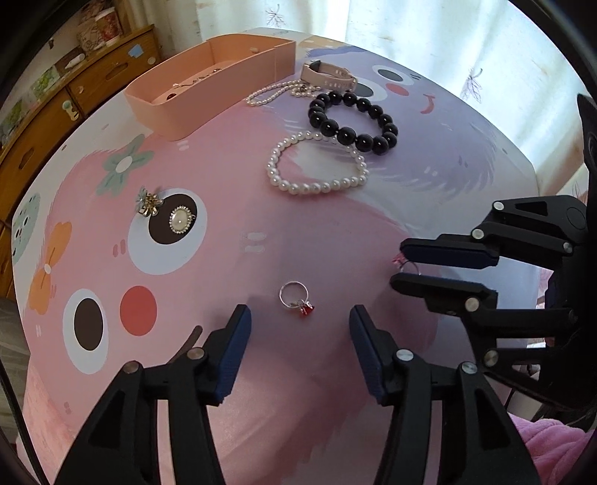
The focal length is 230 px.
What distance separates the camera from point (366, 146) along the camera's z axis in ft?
0.528

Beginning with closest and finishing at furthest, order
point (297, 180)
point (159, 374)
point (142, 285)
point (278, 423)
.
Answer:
point (159, 374)
point (278, 423)
point (142, 285)
point (297, 180)

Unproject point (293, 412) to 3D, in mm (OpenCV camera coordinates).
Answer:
(-2, 91, 108)

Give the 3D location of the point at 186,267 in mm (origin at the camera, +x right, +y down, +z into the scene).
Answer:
(-71, 9, 136)

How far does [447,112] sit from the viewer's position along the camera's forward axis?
0.731 ft

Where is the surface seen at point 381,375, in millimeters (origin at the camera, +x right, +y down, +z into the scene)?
(30, 44, 69)

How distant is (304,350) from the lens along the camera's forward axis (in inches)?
4.80

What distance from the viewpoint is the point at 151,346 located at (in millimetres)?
116

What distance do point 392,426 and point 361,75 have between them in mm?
355

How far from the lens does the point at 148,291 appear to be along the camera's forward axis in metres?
0.128

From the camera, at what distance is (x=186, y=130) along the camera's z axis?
0.172 meters

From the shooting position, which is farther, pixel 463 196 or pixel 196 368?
pixel 463 196

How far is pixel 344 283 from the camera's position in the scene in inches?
5.36

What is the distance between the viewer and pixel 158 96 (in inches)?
8.15

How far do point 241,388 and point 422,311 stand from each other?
12.2 cm

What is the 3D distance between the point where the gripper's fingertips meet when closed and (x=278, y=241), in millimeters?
46

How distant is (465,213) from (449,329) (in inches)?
4.09

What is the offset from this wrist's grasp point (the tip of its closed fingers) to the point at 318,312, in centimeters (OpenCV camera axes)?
(1.2, -0.1, -0.1)

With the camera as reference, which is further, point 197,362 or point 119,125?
point 119,125

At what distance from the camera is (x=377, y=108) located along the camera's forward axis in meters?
0.183

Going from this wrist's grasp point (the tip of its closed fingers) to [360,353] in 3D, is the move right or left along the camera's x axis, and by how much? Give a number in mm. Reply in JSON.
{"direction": "right", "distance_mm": 29}

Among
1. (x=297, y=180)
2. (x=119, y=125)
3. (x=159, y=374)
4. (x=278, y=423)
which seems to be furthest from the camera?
(x=119, y=125)

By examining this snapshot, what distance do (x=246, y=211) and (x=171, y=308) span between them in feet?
0.266

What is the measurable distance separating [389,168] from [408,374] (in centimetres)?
16.0

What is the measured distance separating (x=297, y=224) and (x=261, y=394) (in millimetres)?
108

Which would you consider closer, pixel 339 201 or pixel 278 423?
pixel 278 423

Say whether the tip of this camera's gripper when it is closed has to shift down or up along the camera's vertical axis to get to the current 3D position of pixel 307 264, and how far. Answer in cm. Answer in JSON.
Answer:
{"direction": "up", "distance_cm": 2.8}
